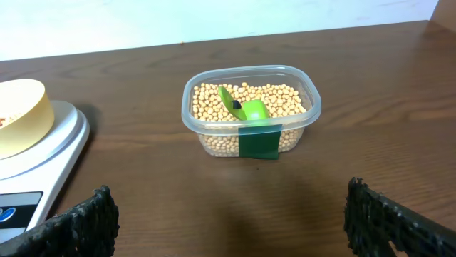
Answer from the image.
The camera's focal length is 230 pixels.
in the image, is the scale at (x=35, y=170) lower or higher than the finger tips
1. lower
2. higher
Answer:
2. higher
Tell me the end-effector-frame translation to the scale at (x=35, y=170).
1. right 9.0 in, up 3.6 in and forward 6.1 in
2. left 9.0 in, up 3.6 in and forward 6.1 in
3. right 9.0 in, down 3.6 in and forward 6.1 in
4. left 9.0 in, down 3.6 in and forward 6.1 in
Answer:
4. left 9.0 in, down 3.6 in and forward 6.1 in
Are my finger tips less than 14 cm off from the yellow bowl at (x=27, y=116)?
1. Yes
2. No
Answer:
2. No
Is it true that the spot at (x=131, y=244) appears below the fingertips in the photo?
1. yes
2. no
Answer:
1. yes
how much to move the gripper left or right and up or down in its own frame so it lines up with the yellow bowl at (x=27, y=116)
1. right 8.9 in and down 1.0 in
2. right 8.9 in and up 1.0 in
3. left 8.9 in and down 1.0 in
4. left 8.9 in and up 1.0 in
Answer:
3. left 8.9 in and down 1.0 in
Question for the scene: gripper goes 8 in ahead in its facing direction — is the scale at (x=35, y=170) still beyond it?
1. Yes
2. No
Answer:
2. No
